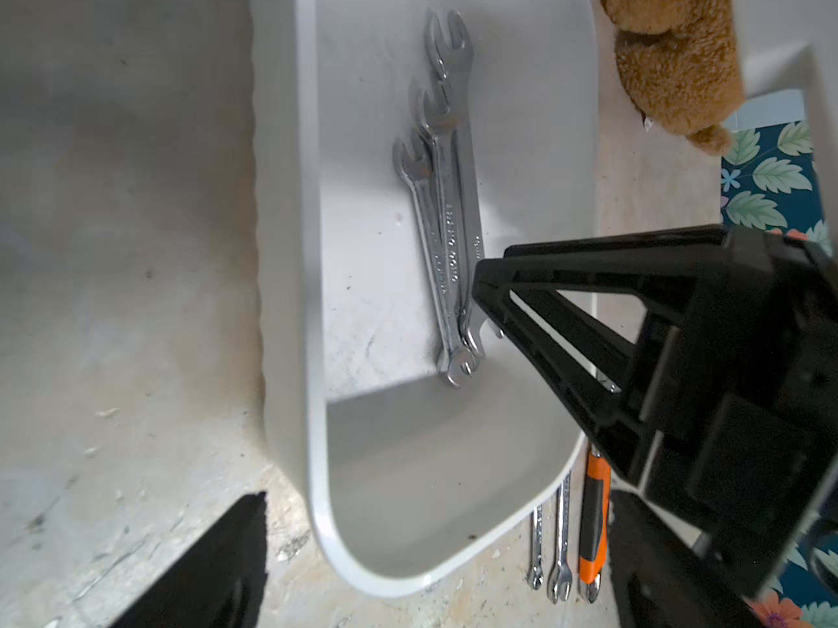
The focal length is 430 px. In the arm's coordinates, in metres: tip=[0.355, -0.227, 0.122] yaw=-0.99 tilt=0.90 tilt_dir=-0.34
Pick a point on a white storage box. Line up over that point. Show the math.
White storage box: pixel (417, 464)
Going straight down, the gripper lands at: (264, 411)
Gap right in the image ≈ 0.065 m
Gap up in the image ≈ -0.033 m
Image right, in the arm's axes = (cos(yaw), sin(yaw)) = (cos(-0.99), sin(-0.99)) = (0.549, -0.836)
Image up, in the arm's axes = (-sin(yaw), cos(yaw)) = (0.836, 0.549)
Move = gap right × image right + gap up × image up = 0.065 × (0.549, -0.836) + (-0.033) × (0.836, 0.549) = (0.008, -0.072) m
New position = tip + move = (0.355, -0.227) + (0.008, -0.072) = (0.363, -0.299) m
Length of the move = √(0.008² + (-0.072)²) = 0.072 m
Lined up before moving (within 0.02 m)? 0.072 ≥ 0.02, so no
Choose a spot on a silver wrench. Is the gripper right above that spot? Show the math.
Silver wrench: pixel (451, 57)
Going straight down, the gripper lands at: (264, 411)
Gap right in the image ≈ 0.089 m
Gap up in the image ≈ 0.156 m
Image right, in the arm's axes = (cos(yaw), sin(yaw)) = (cos(-0.99), sin(-0.99)) = (0.549, -0.836)
Image up, in the arm's axes = (-sin(yaw), cos(yaw)) = (0.836, 0.549)
Move = gap right × image right + gap up × image up = 0.089 × (0.549, -0.836) + 0.156 × (0.836, 0.549) = (0.179, 0.011) m
New position = tip + move = (0.355, -0.227) + (0.179, 0.011) = (0.534, -0.216) m
Length of the move = √(0.179² + 0.011²) = 0.179 m
Lined up (within 0.02 m)? 0.179 ≥ 0.02, so no
